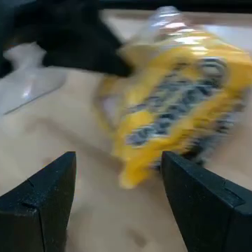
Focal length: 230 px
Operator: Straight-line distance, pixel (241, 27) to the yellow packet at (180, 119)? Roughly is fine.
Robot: 7 inches
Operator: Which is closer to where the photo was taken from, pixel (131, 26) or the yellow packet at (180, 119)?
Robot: the yellow packet at (180, 119)
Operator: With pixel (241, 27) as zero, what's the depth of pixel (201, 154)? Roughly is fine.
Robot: -3 inches
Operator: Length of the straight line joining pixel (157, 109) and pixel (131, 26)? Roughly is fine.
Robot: 9 inches
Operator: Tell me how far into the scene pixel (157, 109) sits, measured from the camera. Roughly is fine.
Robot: 7 inches
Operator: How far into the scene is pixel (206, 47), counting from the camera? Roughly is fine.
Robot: 7 inches
